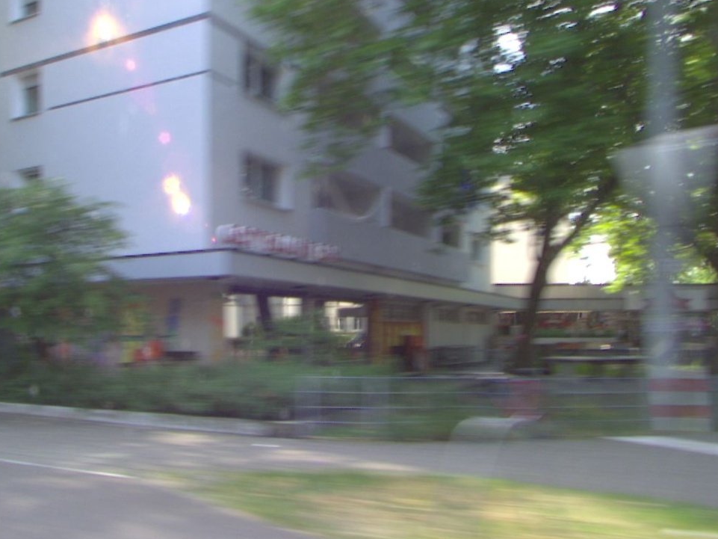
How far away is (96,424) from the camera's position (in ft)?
36.6

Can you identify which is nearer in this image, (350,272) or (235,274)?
(235,274)

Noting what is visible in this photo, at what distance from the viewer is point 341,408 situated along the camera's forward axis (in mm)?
10253

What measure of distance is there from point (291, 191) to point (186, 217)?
432 centimetres

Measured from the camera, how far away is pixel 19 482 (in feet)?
22.6

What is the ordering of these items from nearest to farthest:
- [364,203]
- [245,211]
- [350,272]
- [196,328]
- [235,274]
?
[235,274]
[196,328]
[245,211]
[350,272]
[364,203]

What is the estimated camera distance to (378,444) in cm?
988

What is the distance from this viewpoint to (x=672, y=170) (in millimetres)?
6017

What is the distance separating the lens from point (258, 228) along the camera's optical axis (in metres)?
20.3

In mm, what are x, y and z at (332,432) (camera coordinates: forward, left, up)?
(10579, 384, -2275)

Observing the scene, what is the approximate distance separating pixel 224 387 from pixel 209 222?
8.37 metres

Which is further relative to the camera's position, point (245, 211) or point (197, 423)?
point (245, 211)

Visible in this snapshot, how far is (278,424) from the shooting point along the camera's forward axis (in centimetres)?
995

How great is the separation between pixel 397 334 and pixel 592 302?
15.9 meters

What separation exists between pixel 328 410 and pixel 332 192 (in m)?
16.3

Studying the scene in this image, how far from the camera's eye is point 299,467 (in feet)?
26.0

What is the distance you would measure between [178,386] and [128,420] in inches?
45.5

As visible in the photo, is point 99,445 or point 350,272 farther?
point 350,272

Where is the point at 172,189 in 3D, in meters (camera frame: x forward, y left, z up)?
(18.67, 4.81, 1.99)

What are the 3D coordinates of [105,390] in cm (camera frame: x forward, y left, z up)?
(1137, 410, -186)

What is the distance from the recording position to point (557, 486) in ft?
24.3

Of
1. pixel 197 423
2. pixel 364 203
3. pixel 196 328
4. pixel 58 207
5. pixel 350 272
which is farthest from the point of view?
pixel 364 203

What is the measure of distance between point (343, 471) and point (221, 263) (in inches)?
353
